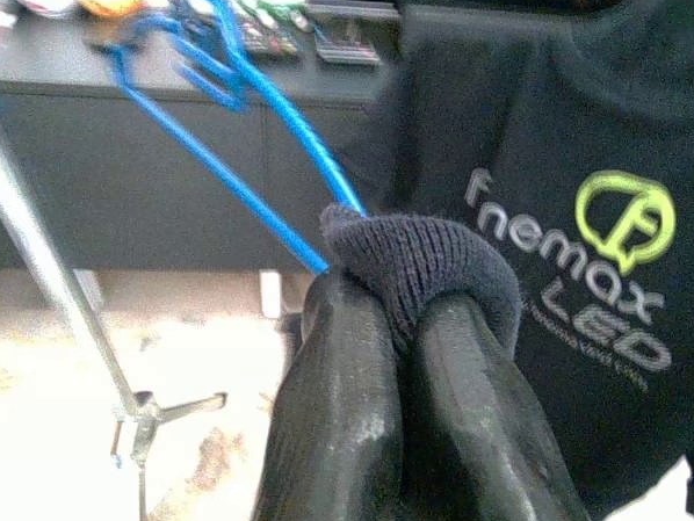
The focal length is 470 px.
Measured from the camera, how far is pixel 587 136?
0.310 meters

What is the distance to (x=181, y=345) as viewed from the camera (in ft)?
3.274

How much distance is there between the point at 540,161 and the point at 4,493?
0.927 meters

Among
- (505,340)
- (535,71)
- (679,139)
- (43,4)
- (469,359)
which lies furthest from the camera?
(43,4)

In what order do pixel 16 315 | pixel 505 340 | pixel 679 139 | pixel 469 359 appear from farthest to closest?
pixel 16 315
pixel 679 139
pixel 505 340
pixel 469 359

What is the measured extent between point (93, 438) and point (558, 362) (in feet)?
2.627

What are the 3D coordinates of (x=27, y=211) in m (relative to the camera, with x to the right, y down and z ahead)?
(-0.220, -0.034, 0.330)

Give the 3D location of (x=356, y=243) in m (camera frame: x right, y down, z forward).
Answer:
(0.002, -0.003, 0.078)

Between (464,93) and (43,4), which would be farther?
(43,4)

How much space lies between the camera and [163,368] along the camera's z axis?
954 millimetres

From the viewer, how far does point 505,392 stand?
60mm

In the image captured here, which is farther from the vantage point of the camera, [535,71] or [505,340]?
[535,71]

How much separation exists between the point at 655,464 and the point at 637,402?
0.063 m

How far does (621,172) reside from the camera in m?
0.304

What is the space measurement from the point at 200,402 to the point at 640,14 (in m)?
0.746

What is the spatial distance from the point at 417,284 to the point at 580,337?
360mm

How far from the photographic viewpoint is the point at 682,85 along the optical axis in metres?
0.264

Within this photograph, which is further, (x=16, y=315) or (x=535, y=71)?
(x=16, y=315)

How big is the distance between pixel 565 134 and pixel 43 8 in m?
0.915

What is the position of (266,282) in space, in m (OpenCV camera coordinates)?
(-0.165, 0.046, 0.991)

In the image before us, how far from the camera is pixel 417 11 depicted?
752 millimetres

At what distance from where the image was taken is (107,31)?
0.768 m

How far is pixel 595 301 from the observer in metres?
0.356
